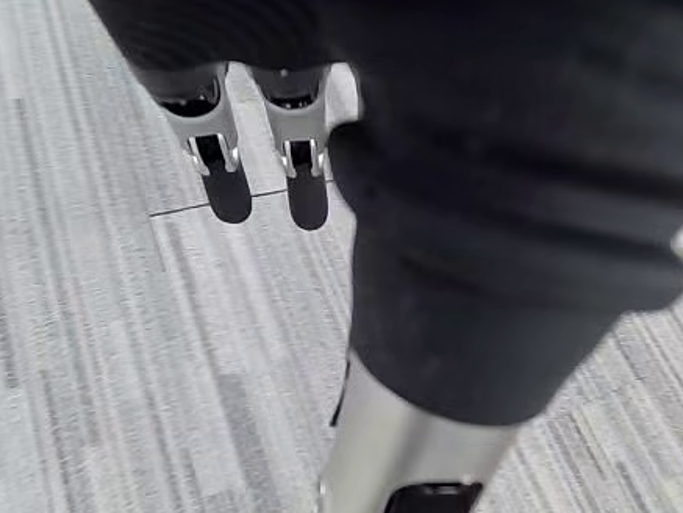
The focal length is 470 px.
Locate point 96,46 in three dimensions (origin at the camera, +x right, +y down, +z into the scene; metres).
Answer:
(-0.377, -0.320, 0.790)

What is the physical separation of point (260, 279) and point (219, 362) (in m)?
0.128

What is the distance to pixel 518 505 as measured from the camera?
0.561 m

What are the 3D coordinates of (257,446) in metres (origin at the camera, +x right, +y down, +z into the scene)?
(-0.097, 0.219, 0.529)

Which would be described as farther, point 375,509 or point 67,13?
point 67,13

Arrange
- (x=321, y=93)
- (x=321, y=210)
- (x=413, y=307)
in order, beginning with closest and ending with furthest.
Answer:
(x=413, y=307) → (x=321, y=93) → (x=321, y=210)

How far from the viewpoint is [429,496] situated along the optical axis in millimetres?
64

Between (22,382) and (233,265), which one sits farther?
(233,265)

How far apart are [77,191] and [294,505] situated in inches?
19.21

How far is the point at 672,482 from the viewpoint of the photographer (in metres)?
0.634

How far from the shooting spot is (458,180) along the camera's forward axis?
0.048 meters

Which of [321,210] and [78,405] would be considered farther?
[78,405]

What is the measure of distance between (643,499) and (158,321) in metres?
0.688

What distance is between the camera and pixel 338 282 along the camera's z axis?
0.668 meters

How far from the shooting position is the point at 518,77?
0.140 ft

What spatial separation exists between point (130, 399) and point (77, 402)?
53 mm

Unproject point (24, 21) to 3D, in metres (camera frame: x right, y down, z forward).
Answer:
(-0.479, -0.351, 0.782)

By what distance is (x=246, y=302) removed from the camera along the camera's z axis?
62.0cm

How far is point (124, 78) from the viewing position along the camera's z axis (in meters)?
0.768

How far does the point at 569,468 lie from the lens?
0.605m

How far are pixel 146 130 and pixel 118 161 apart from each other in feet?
0.230

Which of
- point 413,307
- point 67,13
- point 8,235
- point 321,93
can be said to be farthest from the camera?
point 67,13

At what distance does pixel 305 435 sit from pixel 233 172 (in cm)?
44.7
